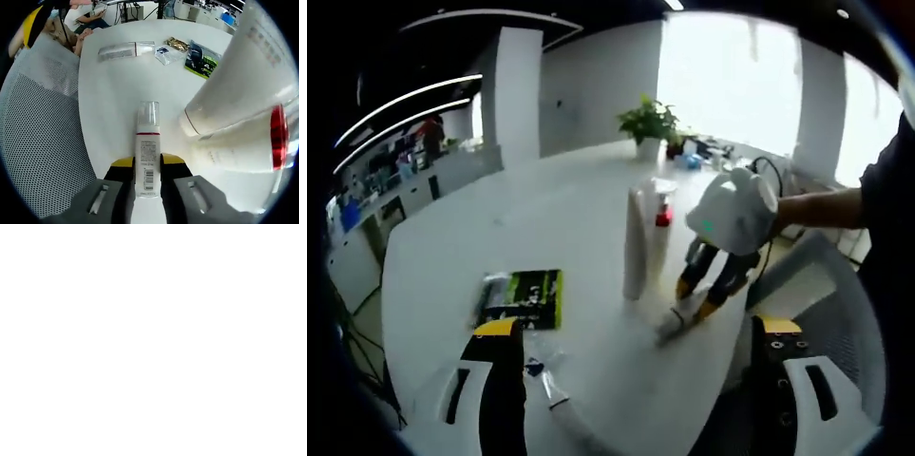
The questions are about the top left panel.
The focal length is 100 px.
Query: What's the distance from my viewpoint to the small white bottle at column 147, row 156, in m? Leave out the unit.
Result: 0.100
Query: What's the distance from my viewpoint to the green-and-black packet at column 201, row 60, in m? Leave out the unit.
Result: 0.194
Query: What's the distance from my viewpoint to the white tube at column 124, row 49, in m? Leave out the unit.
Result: 0.166
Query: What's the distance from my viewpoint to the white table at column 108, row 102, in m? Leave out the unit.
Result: 0.150
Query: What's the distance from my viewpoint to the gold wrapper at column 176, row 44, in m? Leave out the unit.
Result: 0.214
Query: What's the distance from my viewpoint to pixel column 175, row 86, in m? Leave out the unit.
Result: 0.164
